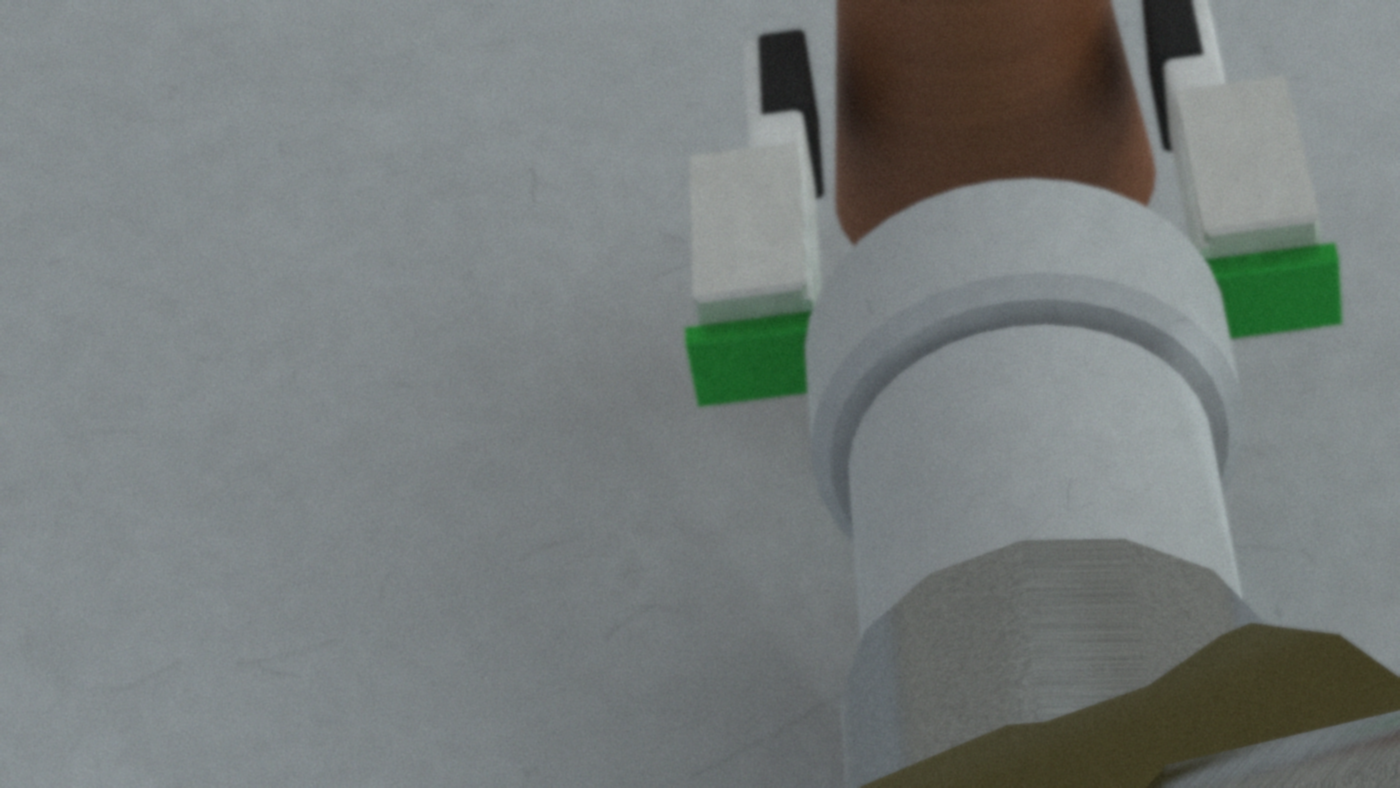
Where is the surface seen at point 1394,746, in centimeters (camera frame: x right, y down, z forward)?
(9.3, 4.7, 47.2)

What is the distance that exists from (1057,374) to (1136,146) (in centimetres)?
14.8

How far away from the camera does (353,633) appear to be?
0.702 meters

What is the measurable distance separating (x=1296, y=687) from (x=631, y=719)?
18.1 cm

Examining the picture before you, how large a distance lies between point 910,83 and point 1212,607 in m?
0.182

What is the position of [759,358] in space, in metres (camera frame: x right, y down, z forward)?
(0.011, -0.007, 0.663)

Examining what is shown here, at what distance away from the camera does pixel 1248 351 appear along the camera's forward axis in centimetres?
79.8

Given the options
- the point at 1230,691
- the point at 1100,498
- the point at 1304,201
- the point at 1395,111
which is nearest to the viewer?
the point at 1230,691

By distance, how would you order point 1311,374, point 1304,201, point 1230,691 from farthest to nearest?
point 1311,374 → point 1304,201 → point 1230,691

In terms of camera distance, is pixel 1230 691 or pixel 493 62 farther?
pixel 493 62

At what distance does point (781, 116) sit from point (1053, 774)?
22.6 centimetres

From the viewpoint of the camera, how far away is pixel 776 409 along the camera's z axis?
2.545ft

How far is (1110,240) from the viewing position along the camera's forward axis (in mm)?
623

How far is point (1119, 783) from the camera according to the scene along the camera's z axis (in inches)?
20.09

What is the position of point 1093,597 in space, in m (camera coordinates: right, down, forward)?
(0.062, 0.032, 0.555)

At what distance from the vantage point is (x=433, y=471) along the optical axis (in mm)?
754

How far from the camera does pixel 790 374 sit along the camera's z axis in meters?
0.666

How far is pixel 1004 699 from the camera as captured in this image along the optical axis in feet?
1.776

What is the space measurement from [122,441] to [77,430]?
0.011 m

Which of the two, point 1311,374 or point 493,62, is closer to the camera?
point 1311,374

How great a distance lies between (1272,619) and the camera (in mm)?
707

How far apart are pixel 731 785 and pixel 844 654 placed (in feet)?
0.157

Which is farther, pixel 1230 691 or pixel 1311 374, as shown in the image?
pixel 1311 374
